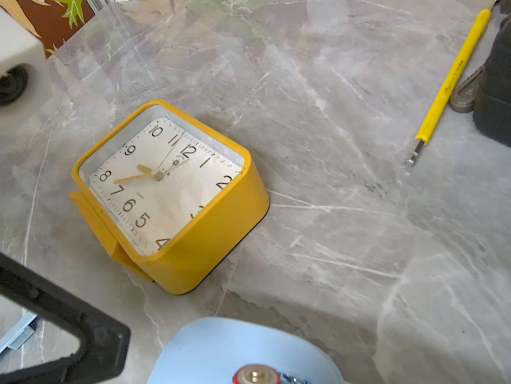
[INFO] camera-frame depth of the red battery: 8.8 centimetres
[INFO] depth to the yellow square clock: 22.0 centimetres
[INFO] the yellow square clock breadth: 10.5 centimetres
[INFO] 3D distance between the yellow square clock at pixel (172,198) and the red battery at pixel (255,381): 15.7 centimetres
